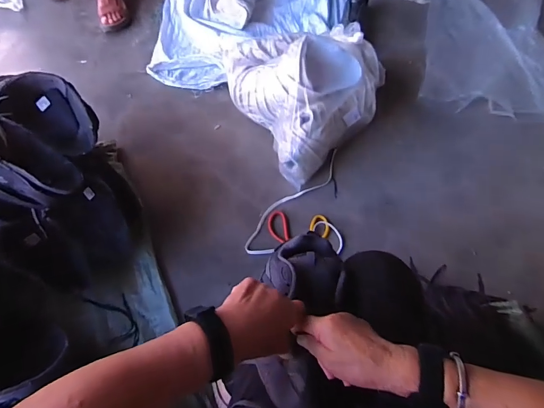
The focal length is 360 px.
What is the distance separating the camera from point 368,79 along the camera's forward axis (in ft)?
3.63

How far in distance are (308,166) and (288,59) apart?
30.4cm

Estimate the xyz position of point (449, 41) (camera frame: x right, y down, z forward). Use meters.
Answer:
(0.684, -0.626, 1.422)

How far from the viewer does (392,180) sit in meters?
1.12

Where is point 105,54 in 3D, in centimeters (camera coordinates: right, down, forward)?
(-62.4, -56.0, 135.5)

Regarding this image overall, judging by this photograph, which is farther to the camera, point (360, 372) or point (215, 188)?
point (215, 188)

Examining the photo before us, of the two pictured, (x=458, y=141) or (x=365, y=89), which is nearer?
(x=365, y=89)

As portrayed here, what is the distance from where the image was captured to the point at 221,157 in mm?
1147

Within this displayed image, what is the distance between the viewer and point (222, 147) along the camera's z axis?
1.17 metres

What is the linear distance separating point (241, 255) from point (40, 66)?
1.09 meters

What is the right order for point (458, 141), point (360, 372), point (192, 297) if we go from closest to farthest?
point (360, 372) < point (192, 297) < point (458, 141)

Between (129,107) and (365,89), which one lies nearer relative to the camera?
(365,89)

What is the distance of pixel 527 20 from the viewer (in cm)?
162.9

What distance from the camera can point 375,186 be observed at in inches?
43.63

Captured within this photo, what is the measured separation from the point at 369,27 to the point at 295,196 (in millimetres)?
901

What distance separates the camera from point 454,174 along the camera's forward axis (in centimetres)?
105.8

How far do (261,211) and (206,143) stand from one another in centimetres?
31.3

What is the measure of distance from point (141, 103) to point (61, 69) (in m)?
0.37

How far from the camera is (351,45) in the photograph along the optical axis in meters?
1.10

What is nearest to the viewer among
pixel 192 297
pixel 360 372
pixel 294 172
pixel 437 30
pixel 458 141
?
pixel 360 372

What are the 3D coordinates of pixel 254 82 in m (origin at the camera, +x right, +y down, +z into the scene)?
(-0.053, -0.365, 1.096)

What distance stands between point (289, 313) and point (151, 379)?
178 millimetres

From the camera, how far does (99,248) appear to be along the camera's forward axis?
0.90 meters
